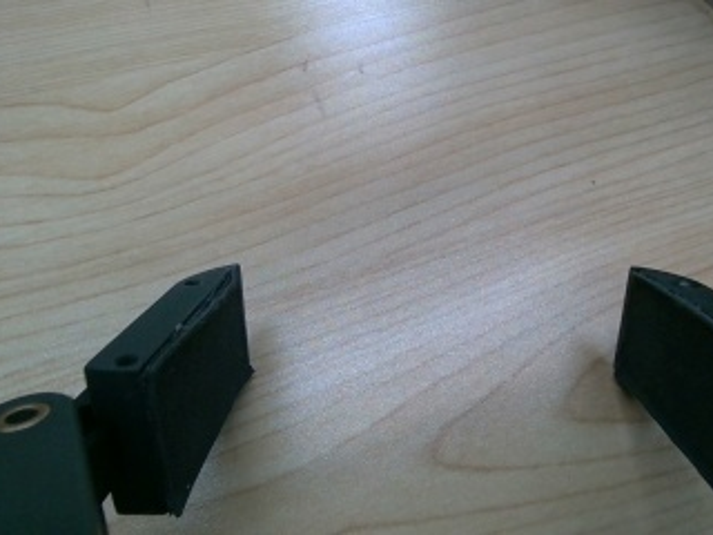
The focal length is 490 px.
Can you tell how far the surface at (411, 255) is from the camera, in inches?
Estimated at 4.6 inches.
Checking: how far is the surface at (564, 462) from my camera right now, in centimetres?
I'd say 9.2 centimetres.
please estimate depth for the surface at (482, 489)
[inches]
3.6 inches, roughly.
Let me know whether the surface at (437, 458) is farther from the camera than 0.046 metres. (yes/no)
yes
